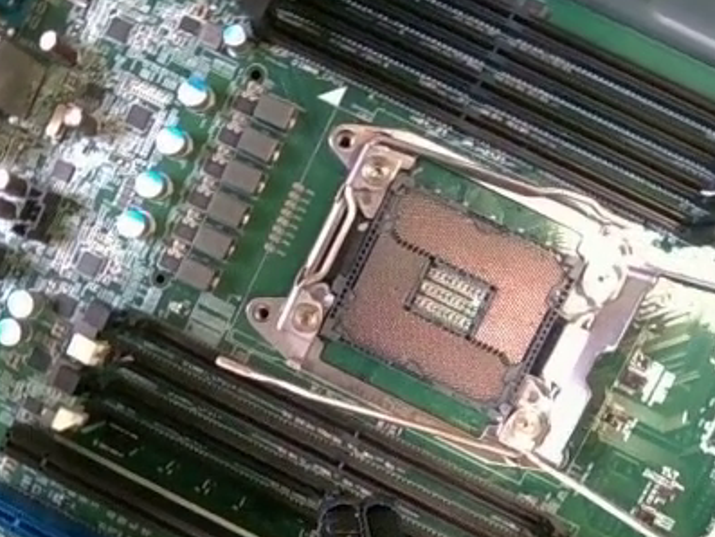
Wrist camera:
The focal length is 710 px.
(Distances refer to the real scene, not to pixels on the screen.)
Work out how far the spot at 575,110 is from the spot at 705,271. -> 5.8 cm
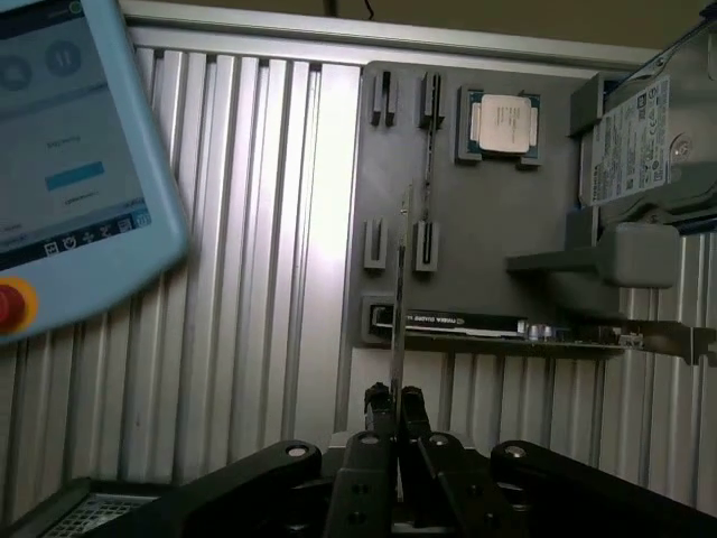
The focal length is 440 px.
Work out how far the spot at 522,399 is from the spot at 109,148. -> 34.6 cm
